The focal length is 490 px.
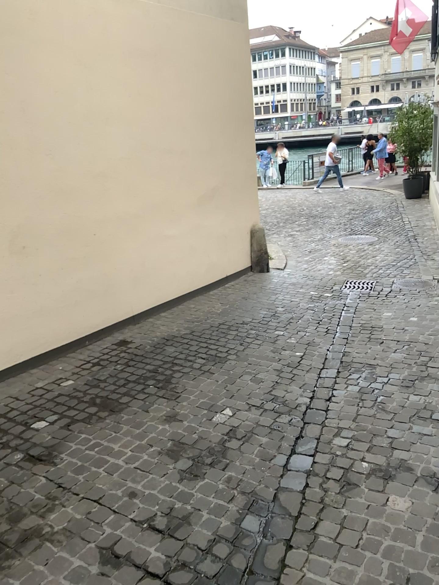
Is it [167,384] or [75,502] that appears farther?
[167,384]

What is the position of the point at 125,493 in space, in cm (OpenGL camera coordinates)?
(-46, -103, -244)

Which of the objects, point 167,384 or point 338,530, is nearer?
point 338,530

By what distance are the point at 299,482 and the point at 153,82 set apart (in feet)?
13.3

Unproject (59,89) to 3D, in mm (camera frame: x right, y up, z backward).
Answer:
(-1307, 1620, -4031)

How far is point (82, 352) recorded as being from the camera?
14.2 feet

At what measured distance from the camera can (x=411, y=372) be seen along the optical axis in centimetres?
368

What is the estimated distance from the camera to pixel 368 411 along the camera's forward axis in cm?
313

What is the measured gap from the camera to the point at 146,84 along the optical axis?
4.85 m

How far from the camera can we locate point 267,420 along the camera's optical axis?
311 cm

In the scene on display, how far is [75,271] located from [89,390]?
1252mm

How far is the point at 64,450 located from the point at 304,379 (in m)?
1.77

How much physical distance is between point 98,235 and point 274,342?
191 cm

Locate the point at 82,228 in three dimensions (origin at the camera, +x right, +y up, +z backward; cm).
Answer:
(-122, 52, -441)

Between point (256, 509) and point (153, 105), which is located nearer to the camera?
point (256, 509)

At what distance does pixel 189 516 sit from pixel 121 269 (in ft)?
9.85

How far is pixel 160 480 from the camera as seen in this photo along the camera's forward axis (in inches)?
100

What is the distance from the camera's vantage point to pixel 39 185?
3.96 m

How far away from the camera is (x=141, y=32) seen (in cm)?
475

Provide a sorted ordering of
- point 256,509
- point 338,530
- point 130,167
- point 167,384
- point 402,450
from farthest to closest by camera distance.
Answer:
1. point 130,167
2. point 167,384
3. point 402,450
4. point 256,509
5. point 338,530

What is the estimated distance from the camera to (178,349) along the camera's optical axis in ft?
14.3

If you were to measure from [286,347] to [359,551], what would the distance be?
2351 mm

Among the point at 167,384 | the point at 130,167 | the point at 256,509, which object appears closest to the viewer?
the point at 256,509
